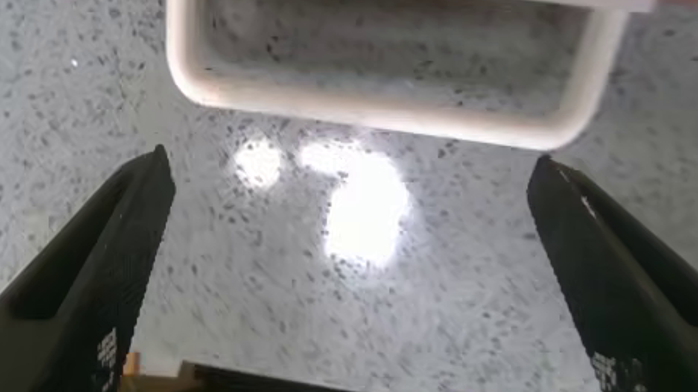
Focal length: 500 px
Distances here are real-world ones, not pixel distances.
distance between the point at <25, 76> and the point at <230, 294>: 0.14 m.
nearer item, the point at <569, 303> vs the point at <155, 76>: The point at <569, 303>.
depth at the point at <391, 175>: 0.22 m.
farther of the point at <73, 277> and the point at <25, 76>: The point at <25, 76>.
depth at the point at <230, 294>: 0.25 m.
the point at <470, 210> distance from lens: 0.23 m.
range the point at <155, 76> to the point at <569, 303>: 0.18 m.
